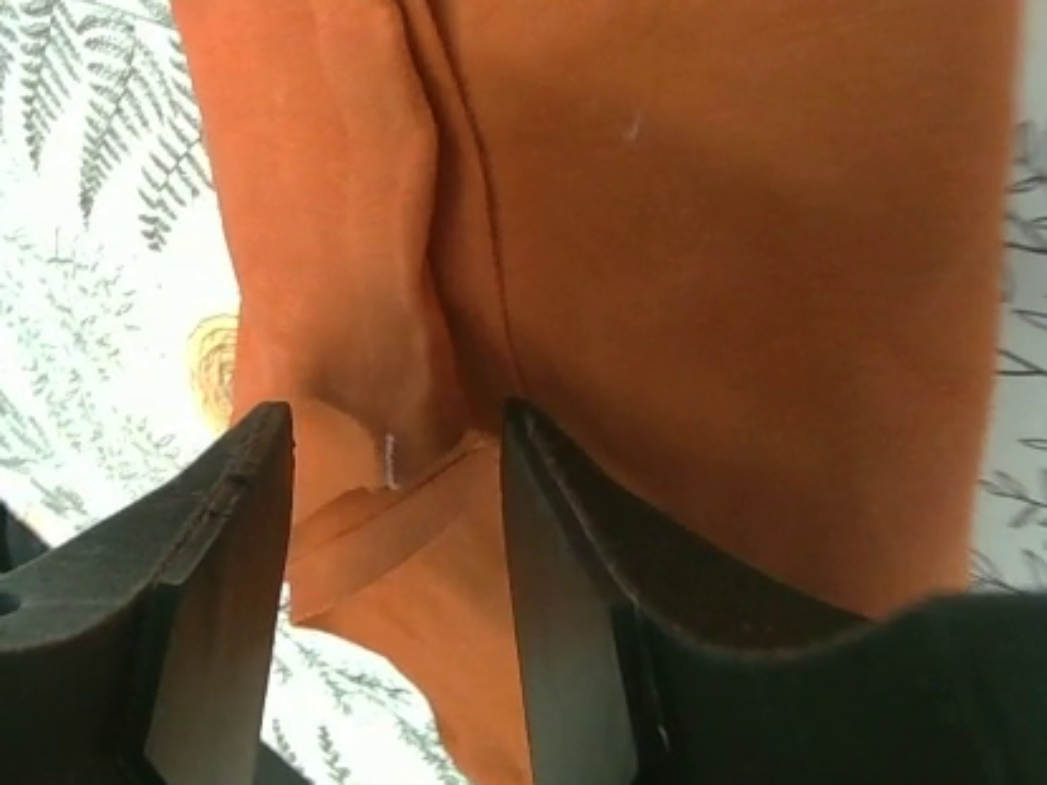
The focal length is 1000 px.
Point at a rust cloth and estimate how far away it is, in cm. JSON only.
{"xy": [596, 3], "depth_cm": 12.0}
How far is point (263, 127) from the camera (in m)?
0.151
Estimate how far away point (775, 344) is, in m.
0.122
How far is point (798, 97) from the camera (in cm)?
10.9
